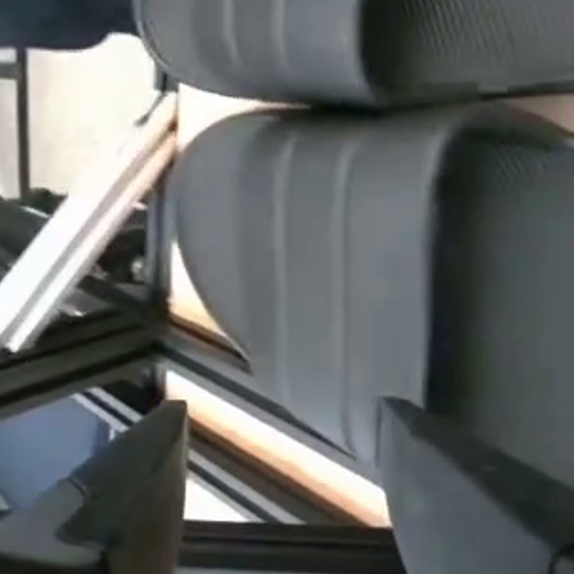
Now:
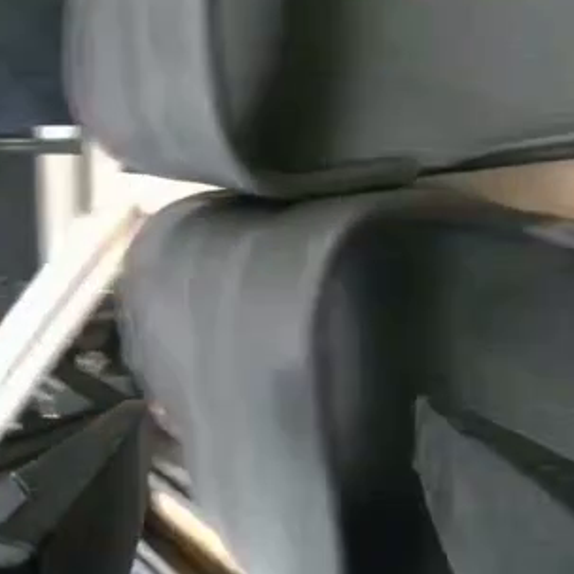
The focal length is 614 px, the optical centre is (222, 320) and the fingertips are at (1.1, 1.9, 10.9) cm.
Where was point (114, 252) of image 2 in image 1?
[150, 166]
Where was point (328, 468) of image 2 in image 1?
[428, 347]
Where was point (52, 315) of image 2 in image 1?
[94, 218]
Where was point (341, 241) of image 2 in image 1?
[448, 143]
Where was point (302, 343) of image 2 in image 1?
[421, 232]
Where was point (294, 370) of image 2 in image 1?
[411, 256]
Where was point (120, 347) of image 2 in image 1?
[137, 258]
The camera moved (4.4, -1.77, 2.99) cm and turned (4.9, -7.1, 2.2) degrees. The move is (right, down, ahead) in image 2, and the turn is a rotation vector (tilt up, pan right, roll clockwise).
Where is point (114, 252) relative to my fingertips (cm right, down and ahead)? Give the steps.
Same point in image 1: (150, 166)
Lens distortion: small
Without the rotation = (150, 166) rotated by (-4.9, 7.1, -2.2) degrees = (222, 223)
Shift in x = 222 - 114 = 108 px
Pixels from centre = 222 - 222 = 0 px
Depth = (focal length × move right - pixels from centre × move ahead) / shift = (614 × 4.4 - 0 × 2.99) / 108 = (2701.6 - 0) / 108 = 2701.6 / 108 = 25.0 cm
Right of the camera = (x - centre x) × depth / focal length = (114 - 222) × 25.0 / 614 = -4.4 cm
Down from the camera = (y - centre y) × depth / focal length = (252 - 320) × 25.0 / 614 = -2.8 cm
Offset = (right, down, depth) - fingertips = (-4.4, -2.8, 25.0) - (1.1, 1.9, 10.9) = (-5.5, -4.7, 14.1) cm
Is that point where the fingertips would close? no
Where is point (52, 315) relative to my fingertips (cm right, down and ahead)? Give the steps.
Same point in image 1: (94, 218)
Lens distortion: small
Without the rotation = (94, 218) rotated by (-4.9, 7.1, -2.2) degrees = (170, 276)
Shift in x = 170 - 52 = 118 px
Pixels from centre = 170 - 222 = -52 px
Depth = (focal length × move right - pixels from centre × move ahead) / shift = (614 × 4.4 - (-52) × 2.99) / 118 = (2701.6 - (-155.48)) / 118 = 2857.08 / 118 = 24.2 cm
Right of the camera = (x - centre x) × depth / focal length = (52 - 222) × 24.2 / 614 = -6.7 cm
Down from the camera = (y - centre y) × depth / focal length = (315 - 320) × 24.2 / 614 = -0.2 cm
Offset = (right, down, depth) - fingertips = (-6.7, -0.2, 24.2) - (1.1, 1.9, 10.9) = (-7.8, -2.1, 13.3) cm
Is that point where the fingertips would close? no
